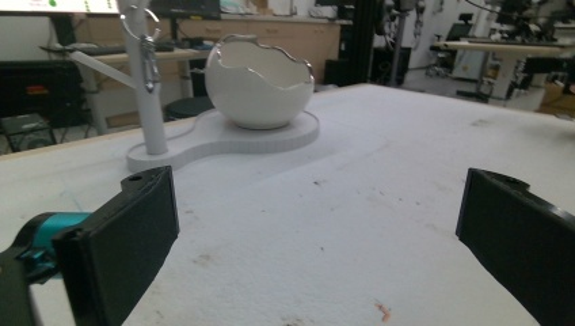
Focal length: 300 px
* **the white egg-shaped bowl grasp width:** 12 centimetres
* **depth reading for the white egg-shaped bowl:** 32 centimetres
